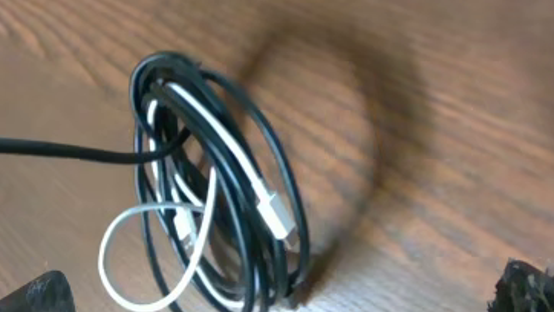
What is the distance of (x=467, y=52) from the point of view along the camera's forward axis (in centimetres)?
27.0

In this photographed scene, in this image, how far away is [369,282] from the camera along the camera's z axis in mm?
268

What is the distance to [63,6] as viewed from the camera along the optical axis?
16.50 inches

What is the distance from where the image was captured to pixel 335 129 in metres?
0.293

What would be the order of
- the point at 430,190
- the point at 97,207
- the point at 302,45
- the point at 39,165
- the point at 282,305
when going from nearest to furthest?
the point at 430,190 → the point at 282,305 → the point at 302,45 → the point at 97,207 → the point at 39,165

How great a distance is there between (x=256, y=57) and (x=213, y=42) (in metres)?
0.038

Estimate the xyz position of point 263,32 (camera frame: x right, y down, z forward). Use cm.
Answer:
(-0.9, -8.2, 32.7)

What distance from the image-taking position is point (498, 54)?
0.263 m

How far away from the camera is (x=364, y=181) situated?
0.917 ft

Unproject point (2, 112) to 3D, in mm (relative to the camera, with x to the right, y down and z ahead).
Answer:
(-238, -38, 424)

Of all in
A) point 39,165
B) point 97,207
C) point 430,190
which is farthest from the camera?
point 39,165

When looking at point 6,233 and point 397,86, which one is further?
point 6,233

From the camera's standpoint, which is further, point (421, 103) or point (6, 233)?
point (6, 233)

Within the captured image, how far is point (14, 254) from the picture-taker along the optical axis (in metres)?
0.384

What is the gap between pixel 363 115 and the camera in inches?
11.30

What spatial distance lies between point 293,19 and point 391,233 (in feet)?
0.489

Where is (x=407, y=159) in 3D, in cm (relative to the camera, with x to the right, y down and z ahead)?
(7.1, 0.2, 27.1)

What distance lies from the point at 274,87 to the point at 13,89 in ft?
0.828

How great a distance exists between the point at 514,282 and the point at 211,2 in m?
0.306

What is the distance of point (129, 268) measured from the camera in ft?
1.098

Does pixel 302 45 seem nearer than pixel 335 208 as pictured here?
No

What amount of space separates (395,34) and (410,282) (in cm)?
13.9

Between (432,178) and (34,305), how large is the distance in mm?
220
